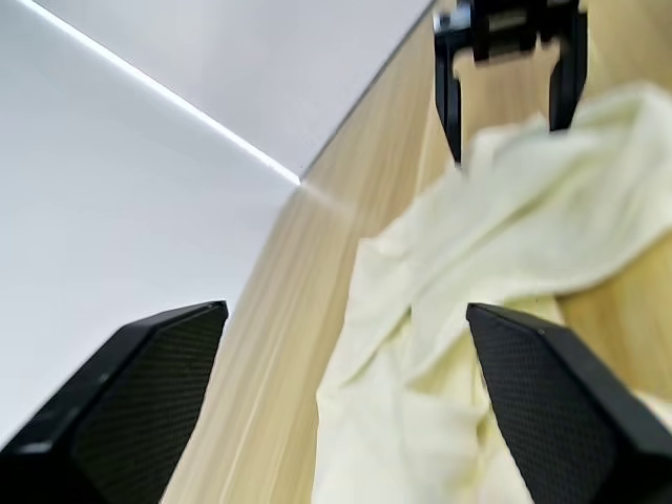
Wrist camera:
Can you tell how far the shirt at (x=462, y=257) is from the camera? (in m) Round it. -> 0.20 metres.
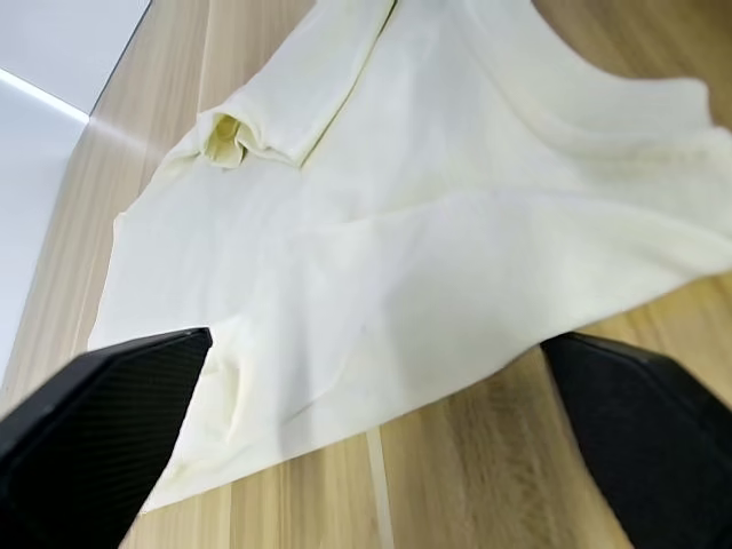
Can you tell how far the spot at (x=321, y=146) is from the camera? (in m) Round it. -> 0.18 metres.
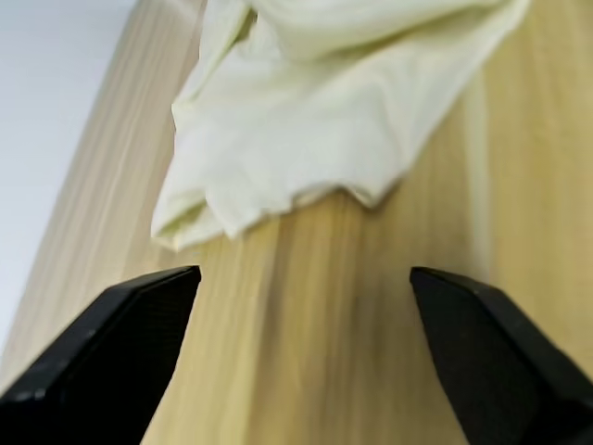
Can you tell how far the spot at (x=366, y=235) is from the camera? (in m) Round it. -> 0.11 metres.
